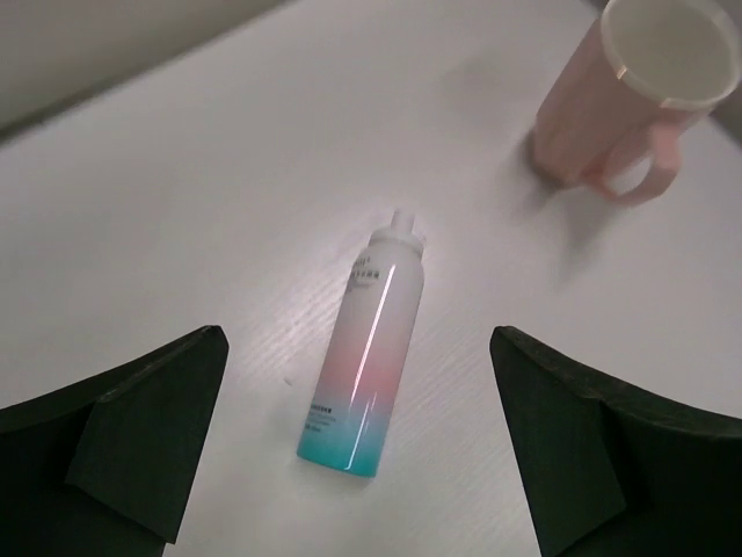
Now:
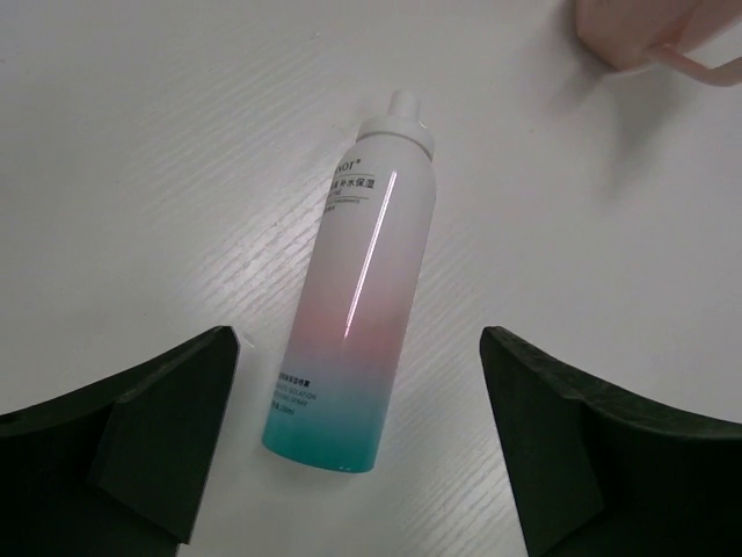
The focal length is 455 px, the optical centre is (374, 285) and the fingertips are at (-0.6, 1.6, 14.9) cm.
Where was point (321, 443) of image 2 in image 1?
[339, 452]
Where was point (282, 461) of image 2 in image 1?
[310, 465]
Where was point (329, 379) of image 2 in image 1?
[346, 408]
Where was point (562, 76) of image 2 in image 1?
[524, 192]
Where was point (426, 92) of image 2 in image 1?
[419, 209]
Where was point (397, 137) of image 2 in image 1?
[396, 243]
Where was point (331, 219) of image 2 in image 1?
[349, 298]
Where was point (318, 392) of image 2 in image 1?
[337, 417]
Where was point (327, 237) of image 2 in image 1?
[346, 311]
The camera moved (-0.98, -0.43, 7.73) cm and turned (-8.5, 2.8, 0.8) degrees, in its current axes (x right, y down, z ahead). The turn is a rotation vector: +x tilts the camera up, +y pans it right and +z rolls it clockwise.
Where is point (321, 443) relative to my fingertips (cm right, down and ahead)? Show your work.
Match in image 1: (339, 452)
Lens distortion: small
Corrected for the turn = (339, 452) rotated by (8.5, -2.8, -0.8) degrees = (320, 380)
Parallax in y = 380 - 443 = -63 px
Pixels from centre = 380 - 285 = 95 px
Depth = (focal length × move down - pixels from centre × move ahead) / parallax = (455 × (-0.43) - 95 × 7.73) / (-63) = (-195.65 - 734.35) / (-63) = -930 / (-63) = 14.8 cm
Right of the camera = (x - centre x) × depth / focal length = (321 - 374) × 14.8 / 455 = -1.7 cm
Down from the camera = (y - centre y) × depth / focal length = (443 - 285) × 14.8 / 455 = 5.1 cm
From the fingertips = (right, down, depth) - fingertips = (-1.7, 5.1, 14.8) - (-0.6, 1.6, 14.9) = (-1.1, 3.5, -0.1) cm
Between the fingers? no
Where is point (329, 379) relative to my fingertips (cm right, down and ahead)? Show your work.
Match in image 1: (346, 408)
Lens distortion: small
Corrected for the turn = (346, 408) rotated by (8.5, -2.8, -0.8) degrees = (326, 339)
Parallax in y = 339 - 379 = -40 px
Pixels from centre = 339 - 285 = 54 px
Depth = (focal length × move down - pixels from centre × move ahead) / parallax = (455 × (-0.43) - 54 × 7.73) / (-40) = (-195.65 - 417.42) / (-40) = -613.07 / (-40) = 15.3 cm
Right of the camera = (x - centre x) × depth / focal length = (329 - 374) × 15.3 / 455 = -1.5 cm
Down from the camera = (y - centre y) × depth / focal length = (379 - 285) × 15.3 / 455 = 3.2 cm
From the fingertips = (right, down, depth) - fingertips = (-1.5, 3.2, 15.3) - (-0.6, 1.6, 14.9) = (-0.9, 1.6, 0.4) cm
Between the fingers? maybe
